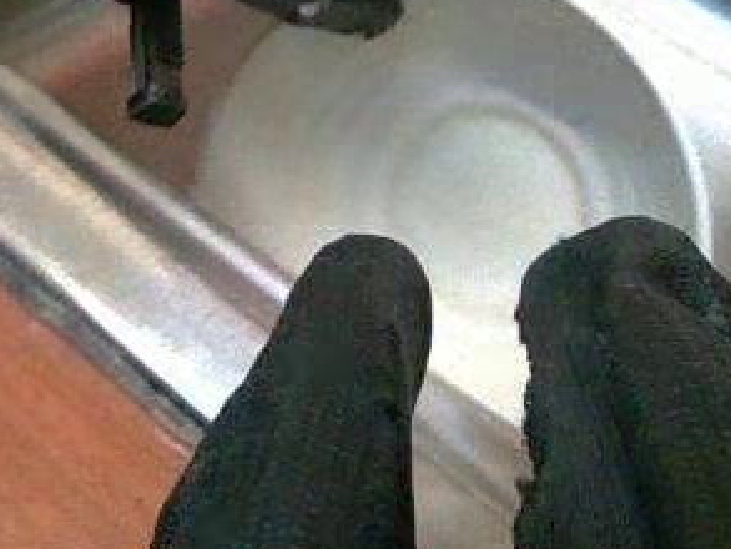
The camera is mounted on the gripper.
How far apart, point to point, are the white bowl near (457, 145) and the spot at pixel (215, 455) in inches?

10.3 inches

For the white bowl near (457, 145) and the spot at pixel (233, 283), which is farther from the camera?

the white bowl near (457, 145)

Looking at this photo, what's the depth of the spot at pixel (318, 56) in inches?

12.3 inches

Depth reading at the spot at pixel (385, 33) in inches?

12.0 inches

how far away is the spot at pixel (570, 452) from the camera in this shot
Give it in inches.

2.8 inches

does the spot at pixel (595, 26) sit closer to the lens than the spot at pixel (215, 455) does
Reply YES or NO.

NO

